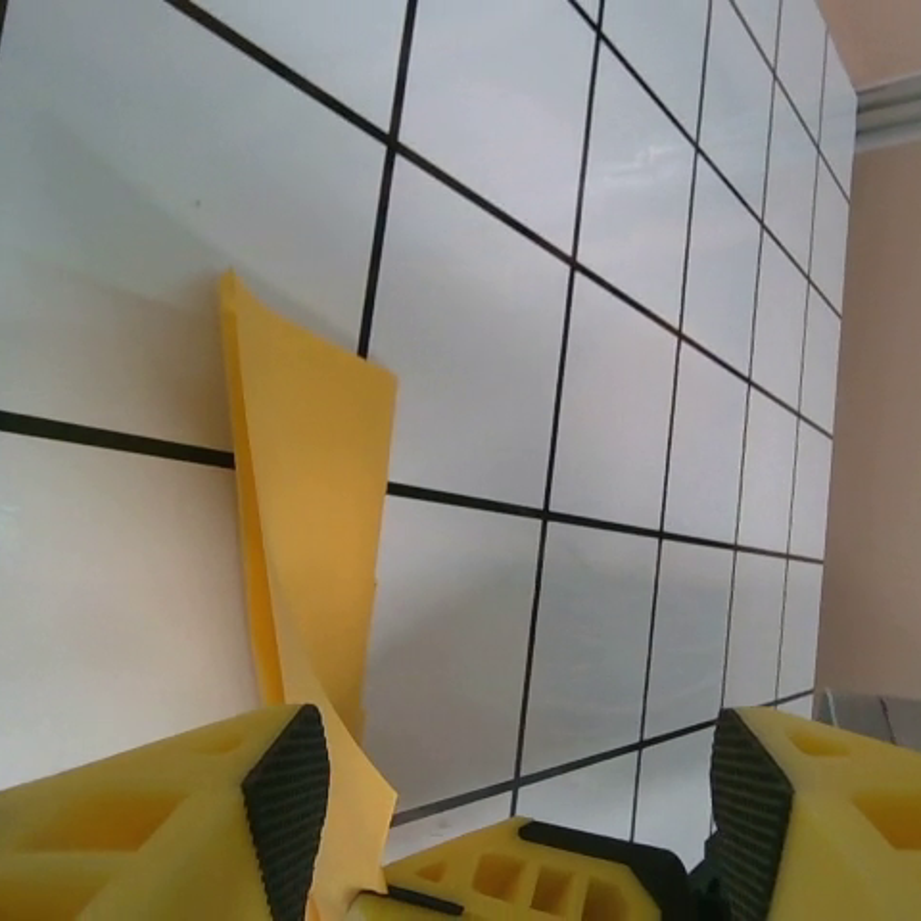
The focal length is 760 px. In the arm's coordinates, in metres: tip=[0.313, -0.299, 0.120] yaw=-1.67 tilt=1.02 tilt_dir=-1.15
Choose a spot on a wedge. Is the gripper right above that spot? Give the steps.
Wedge: pixel (311, 499)
Going straight down, the gripper lands at: (90, 621)
Error right in the picture ≈ 0.055 m
Error up in the picture ≈ 0.023 m
Picture right, in the arm's axes = (cos(yaw), sin(yaw)) = (cos(-1.67), sin(-1.67)) = (-0.099, -0.995)
Picture up, in the arm's axes = (-sin(yaw), cos(yaw)) = (0.995, -0.099)
Move = error right × picture right + error up × picture up = 0.055 × (-0.099, -0.995) + 0.023 × (0.995, -0.099) = (0.017, -0.057) m
Target = tip + move = (0.313, -0.299) + (0.017, -0.057) = (0.330, -0.356) m
Distance to move = √(0.017² + (-0.057)²) = 0.059 m
Lined up (within 0.02 m)? 0.059 ≥ 0.02, so no
